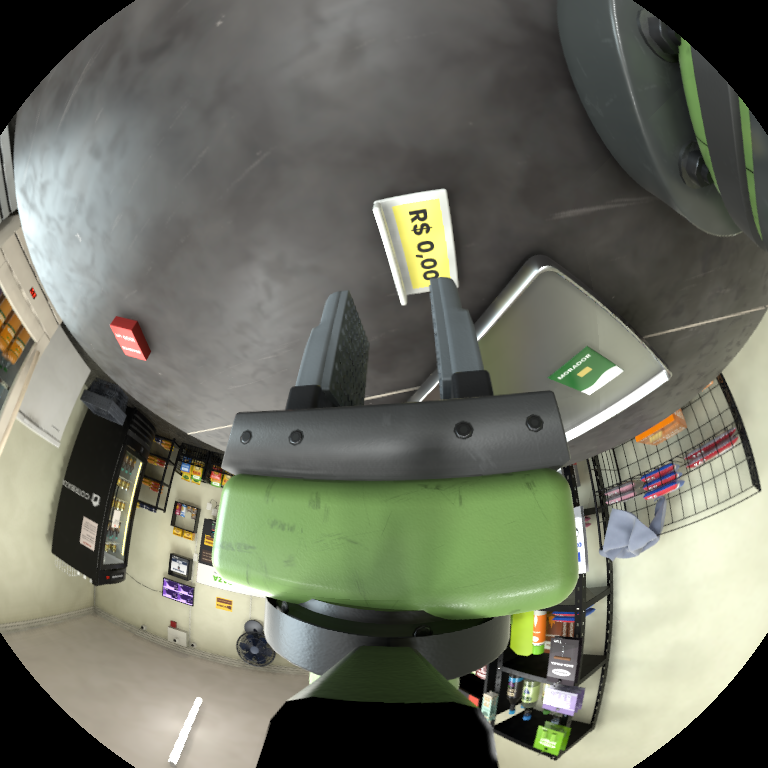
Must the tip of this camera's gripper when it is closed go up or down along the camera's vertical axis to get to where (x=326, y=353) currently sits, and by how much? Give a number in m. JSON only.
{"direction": "down", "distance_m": 0.022}

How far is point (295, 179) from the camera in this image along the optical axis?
0.12 metres

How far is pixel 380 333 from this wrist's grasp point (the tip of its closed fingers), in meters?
0.09

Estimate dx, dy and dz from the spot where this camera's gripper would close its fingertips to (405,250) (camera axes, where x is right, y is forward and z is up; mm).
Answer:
(7, 25, 47)

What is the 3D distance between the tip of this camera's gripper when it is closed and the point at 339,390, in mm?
53

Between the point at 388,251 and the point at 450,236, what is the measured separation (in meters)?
0.04

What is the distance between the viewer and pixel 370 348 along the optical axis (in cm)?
23.4

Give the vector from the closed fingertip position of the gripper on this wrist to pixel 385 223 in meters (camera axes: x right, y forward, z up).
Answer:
(-0.005, 0.003, 0.053)

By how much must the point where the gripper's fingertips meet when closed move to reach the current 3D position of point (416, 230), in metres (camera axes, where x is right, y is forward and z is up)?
(0.013, 0.013, 0.055)

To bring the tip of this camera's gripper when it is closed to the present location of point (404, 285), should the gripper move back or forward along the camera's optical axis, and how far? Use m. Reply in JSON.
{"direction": "forward", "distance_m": 0.047}

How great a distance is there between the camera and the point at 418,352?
236 mm

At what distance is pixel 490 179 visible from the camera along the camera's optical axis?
11.1 cm

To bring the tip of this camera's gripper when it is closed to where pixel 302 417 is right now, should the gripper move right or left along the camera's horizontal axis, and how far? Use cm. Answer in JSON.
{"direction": "left", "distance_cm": 2.8}

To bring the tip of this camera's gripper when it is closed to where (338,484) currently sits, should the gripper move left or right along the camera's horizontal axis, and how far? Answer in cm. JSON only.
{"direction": "left", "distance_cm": 1.7}

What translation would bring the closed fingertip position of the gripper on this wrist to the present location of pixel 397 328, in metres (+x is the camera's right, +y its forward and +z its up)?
(0.005, 0.086, 0.011)

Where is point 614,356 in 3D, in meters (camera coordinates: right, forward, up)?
(0.226, 0.203, 0.027)

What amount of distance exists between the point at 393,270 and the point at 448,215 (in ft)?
0.15

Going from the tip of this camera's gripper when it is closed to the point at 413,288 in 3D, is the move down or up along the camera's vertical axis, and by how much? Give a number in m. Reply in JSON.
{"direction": "up", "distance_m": 0.031}

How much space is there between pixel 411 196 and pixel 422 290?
0.07 m

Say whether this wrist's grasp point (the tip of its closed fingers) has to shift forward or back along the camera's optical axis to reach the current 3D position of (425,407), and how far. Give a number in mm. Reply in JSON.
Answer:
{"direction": "back", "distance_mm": 59}
